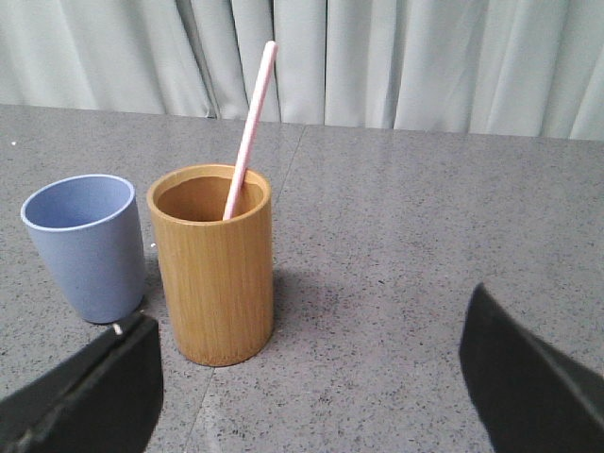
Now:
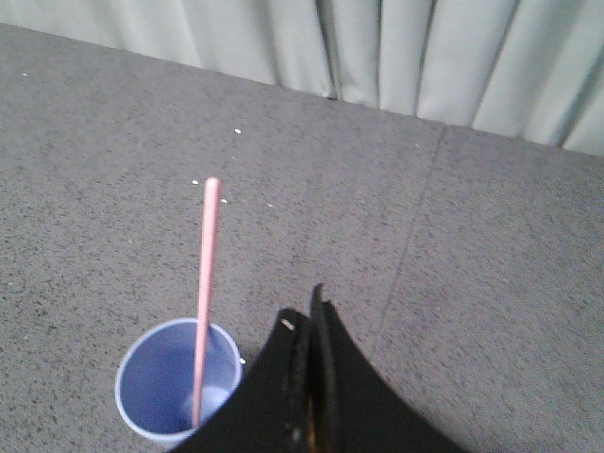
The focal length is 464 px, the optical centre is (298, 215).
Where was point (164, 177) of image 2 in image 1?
[60, 170]
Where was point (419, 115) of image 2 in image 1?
[284, 120]
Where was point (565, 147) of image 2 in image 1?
[394, 128]
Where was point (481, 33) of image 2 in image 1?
[310, 40]
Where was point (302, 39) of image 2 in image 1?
[181, 69]
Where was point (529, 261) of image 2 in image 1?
[375, 184]
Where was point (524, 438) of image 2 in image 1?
[381, 275]
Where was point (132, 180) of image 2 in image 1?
[29, 174]
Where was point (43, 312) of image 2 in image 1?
out of view
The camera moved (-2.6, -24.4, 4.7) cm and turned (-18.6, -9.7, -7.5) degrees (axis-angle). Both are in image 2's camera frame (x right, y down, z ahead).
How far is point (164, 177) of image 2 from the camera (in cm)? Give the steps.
Same point in image 1: (60, 170)
Lens distortion: small
Corrected for the turn = (60, 170) rotated by (18.6, 9.7, 7.5) degrees = (153, -11)
Disparity in y = -11 − 177 = -188 px
Pixels from centre = -11 − 215 = -226 px
Depth = (focal length × move down − pixels from centre × move ahead) / disparity = (464 × (-24.4) − (-226) × 4.7) / (-188) = (-11321.6 − (-1062.2)) / (-188) = -10259.4 / (-188) = 54.6 cm
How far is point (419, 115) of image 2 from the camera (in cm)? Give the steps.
Same point in image 1: (284, 120)
Lens distortion: small
Corrected for the turn = (284, 120) rotated by (18.6, 9.7, 7.5) degrees = (392, -53)
Disparity in y = -53 − 115 = -168 px
Pixels from centre = -53 − 215 = -268 px
Depth = (focal length × move down − pixels from centre × move ahead) / disparity = (464 × (-24.4) − (-268) × 4.7) / (-168) = (-11321.6 − (-1259.6)) / (-168) = -10062 / (-168) = 59.9 cm
